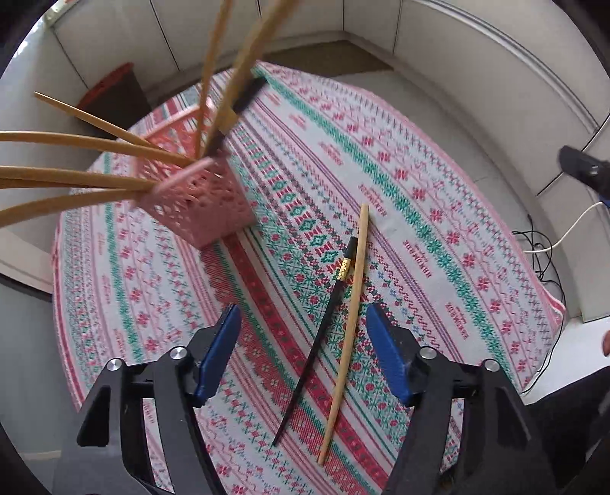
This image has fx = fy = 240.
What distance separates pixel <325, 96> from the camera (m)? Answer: 0.287 m
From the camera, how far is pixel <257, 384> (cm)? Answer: 16.8 cm
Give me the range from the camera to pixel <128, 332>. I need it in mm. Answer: 184 mm
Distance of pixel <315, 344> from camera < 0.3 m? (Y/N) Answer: Y
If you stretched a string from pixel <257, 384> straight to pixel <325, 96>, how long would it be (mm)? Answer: 359 mm
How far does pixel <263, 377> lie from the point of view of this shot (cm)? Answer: 17.0 cm
